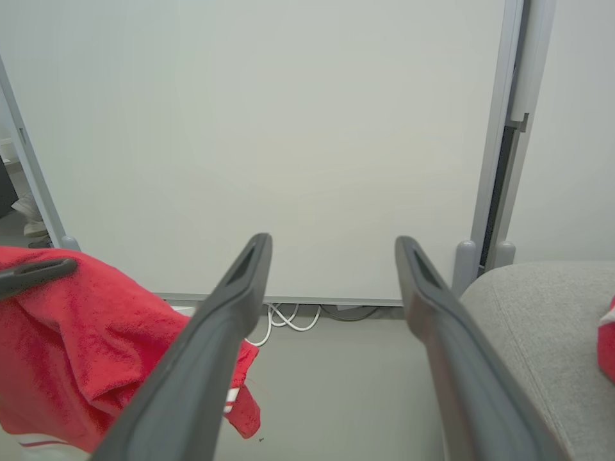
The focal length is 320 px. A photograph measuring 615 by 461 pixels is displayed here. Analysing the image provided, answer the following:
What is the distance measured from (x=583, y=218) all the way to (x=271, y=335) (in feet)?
2.46

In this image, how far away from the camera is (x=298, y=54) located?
1.809ft

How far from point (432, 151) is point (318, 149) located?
0.22 metres

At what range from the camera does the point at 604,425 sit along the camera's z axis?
0.616ft

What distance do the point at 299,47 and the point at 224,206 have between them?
14.11 inches

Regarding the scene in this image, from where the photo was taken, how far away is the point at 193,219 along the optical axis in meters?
0.74

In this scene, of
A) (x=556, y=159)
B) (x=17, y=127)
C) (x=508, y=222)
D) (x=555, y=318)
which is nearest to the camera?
(x=555, y=318)

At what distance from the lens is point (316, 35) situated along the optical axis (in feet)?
1.75

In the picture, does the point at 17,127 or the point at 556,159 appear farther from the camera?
the point at 17,127

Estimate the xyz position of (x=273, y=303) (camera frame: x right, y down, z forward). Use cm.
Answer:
(-8.8, 18.6, 81.2)

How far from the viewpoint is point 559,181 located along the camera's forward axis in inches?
22.07

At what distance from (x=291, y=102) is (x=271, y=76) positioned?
55 millimetres

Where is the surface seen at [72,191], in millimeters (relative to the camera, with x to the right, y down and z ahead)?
(-547, -92, 764)

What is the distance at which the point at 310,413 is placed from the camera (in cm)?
59.8

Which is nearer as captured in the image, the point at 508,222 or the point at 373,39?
the point at 373,39

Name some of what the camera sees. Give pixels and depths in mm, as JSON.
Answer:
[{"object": "pale wall panel", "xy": [262, 127], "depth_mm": 621}]

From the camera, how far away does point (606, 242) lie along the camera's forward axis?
594 mm

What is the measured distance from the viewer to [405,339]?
73.2 centimetres
